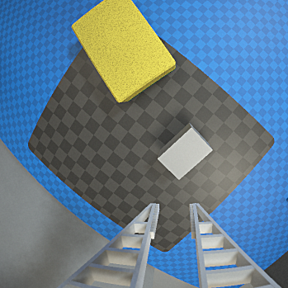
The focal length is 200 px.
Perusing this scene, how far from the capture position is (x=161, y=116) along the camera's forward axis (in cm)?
24.2

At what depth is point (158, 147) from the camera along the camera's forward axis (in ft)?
0.826

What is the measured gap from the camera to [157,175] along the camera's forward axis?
26.1 centimetres

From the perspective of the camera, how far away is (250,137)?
0.751 feet

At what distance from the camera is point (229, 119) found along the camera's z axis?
0.749 feet

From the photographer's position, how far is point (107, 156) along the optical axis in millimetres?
267

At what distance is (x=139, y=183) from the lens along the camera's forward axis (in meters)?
0.269

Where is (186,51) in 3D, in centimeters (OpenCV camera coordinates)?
(4.9, -11.2, 21.8)

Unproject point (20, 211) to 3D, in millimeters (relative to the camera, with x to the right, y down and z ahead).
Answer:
(-396, 214, 525)

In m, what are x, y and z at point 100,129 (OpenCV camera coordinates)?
(-0.058, -0.019, 0.259)

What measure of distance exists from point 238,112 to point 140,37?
14.9 centimetres

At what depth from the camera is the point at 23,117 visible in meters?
0.278

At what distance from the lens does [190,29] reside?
0.688 ft
